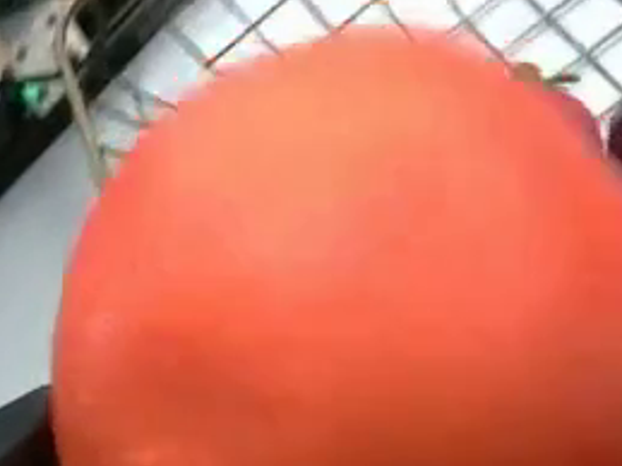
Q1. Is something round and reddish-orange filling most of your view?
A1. Yes, it is.

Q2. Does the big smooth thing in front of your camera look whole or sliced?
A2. The part I can see looks whole.

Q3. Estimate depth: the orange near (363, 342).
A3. 6.4 centimetres

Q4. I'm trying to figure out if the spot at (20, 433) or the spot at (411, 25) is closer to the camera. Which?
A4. the spot at (20, 433)

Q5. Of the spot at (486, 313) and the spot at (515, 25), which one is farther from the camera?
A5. the spot at (515, 25)

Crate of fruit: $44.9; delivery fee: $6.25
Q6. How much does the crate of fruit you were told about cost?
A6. The crate of fruit costs $44.9.

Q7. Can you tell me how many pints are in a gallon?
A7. Eight pints

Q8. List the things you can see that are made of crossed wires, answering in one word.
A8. Basket

